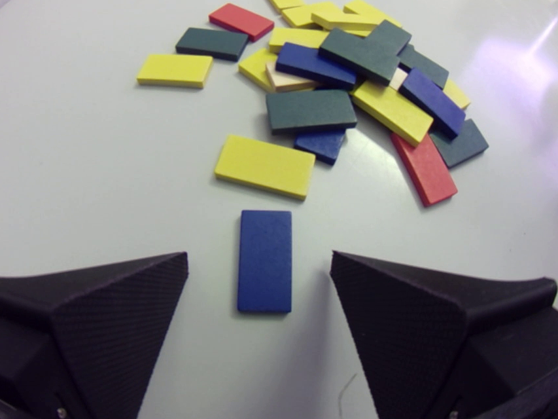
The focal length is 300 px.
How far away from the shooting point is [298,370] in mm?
108

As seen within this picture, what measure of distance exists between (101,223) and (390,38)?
7.37 inches

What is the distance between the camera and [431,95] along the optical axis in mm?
139

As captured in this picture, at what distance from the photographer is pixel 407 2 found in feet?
0.639

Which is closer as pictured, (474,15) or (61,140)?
(61,140)

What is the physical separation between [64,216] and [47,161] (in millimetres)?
40

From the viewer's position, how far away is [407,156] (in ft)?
0.446

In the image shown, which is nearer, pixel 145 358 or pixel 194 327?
pixel 145 358

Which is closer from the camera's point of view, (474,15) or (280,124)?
(280,124)

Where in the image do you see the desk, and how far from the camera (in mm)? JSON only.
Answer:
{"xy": [48, 164], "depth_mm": 129}

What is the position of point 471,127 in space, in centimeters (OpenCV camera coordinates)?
(11.6, -4.5, 14.6)

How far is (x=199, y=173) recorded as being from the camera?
133mm

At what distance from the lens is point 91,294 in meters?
0.052

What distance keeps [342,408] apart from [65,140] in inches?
7.68

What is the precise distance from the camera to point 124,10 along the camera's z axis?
0.174 m

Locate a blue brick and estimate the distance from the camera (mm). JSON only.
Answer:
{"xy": [265, 262], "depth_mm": 118}

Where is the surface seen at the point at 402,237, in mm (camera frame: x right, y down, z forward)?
(57, 14, 128)

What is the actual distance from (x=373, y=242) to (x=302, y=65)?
9.2 centimetres

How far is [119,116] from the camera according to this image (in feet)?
0.462
